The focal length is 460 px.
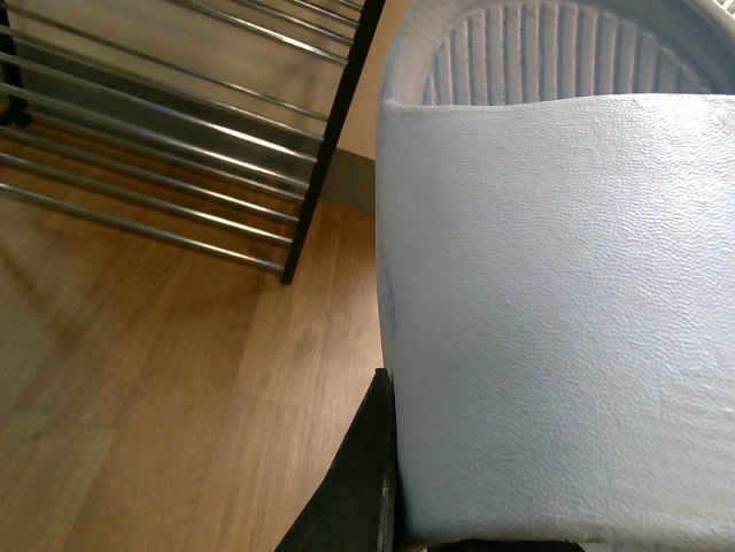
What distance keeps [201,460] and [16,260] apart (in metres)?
0.360

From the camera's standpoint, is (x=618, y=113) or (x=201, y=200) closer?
(x=618, y=113)

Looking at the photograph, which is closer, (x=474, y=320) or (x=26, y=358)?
(x=474, y=320)

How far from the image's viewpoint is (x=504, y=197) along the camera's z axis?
0.070m

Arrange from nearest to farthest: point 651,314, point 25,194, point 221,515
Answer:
point 651,314 < point 221,515 < point 25,194

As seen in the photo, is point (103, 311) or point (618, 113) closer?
point (618, 113)

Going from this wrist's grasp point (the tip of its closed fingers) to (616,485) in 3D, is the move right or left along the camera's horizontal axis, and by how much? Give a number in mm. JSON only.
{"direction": "right", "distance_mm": 22}

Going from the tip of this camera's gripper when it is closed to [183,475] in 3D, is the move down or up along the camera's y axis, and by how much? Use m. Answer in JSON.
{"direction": "down", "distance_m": 0.189}

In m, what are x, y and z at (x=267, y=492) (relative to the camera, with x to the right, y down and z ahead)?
(-0.112, 0.235, 0.507)

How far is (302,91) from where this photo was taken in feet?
1.814

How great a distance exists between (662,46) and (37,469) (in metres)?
0.580

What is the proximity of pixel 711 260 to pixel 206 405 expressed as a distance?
56.4cm

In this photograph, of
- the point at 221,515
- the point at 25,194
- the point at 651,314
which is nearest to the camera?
the point at 651,314

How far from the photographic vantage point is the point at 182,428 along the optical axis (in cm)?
52.5

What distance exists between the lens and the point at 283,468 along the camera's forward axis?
0.529 metres

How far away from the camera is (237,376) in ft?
1.910

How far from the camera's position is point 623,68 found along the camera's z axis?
0.105 metres

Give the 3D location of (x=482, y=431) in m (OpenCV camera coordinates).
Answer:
(0.016, 0.020, 0.062)

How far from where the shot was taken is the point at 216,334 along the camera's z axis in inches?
24.02

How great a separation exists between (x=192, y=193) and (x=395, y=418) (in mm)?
725

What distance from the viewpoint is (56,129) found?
681 mm

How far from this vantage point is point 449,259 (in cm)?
7.0

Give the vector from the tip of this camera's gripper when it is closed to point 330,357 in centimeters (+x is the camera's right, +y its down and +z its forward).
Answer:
(-6.1, 8.4, 54.4)

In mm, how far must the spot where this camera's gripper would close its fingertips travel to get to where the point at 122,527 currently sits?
477

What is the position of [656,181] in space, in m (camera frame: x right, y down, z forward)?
(0.043, -0.015, 0.067)

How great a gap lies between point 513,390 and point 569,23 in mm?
88
